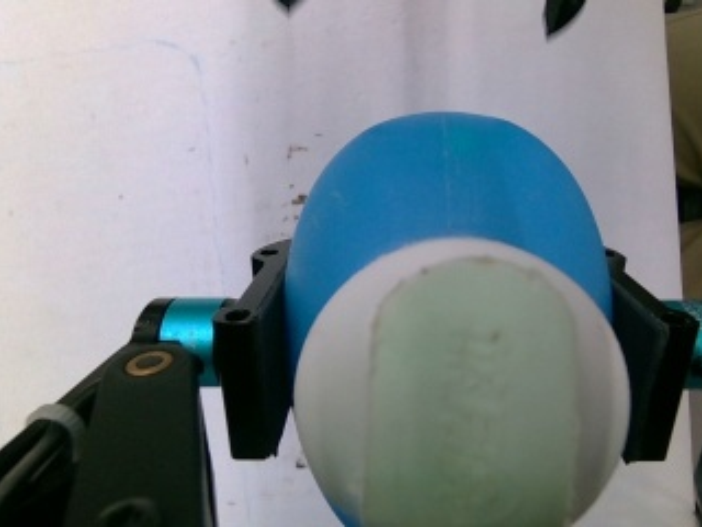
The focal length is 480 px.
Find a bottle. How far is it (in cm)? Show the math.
Pixel: (442, 209)
Edges: (288, 319), (606, 319)
Size in the image = 606 − 288 = 318 px
Physical size ≈ 5.5 cm
Distance = focal length × physical size ÷ size in the image = 480 × 5.5 ÷ 318 = 8.3 cm
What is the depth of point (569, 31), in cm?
30.0
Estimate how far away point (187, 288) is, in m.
0.326
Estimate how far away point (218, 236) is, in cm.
32.2
